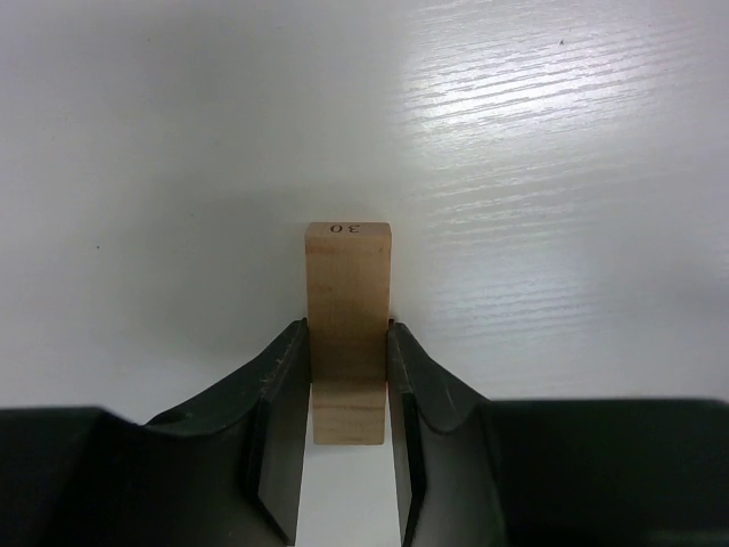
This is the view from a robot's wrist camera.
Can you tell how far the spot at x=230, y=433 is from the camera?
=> Close to 0.062 m.
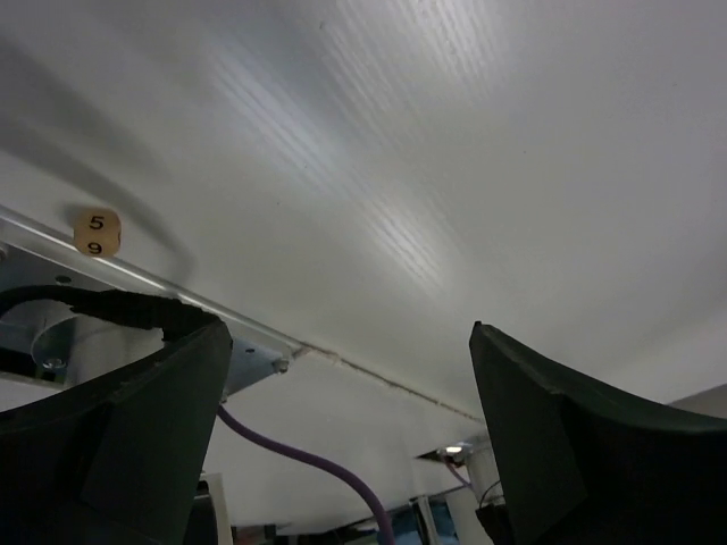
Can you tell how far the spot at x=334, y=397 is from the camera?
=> Close to 0.410 m.
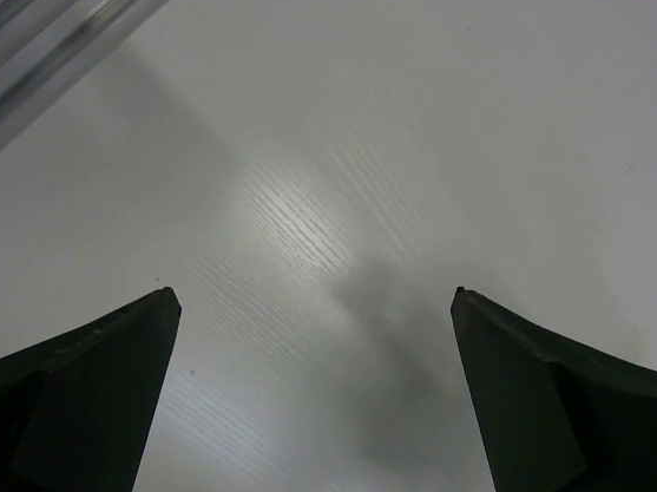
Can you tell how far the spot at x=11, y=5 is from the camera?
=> Close to 0.236 m.
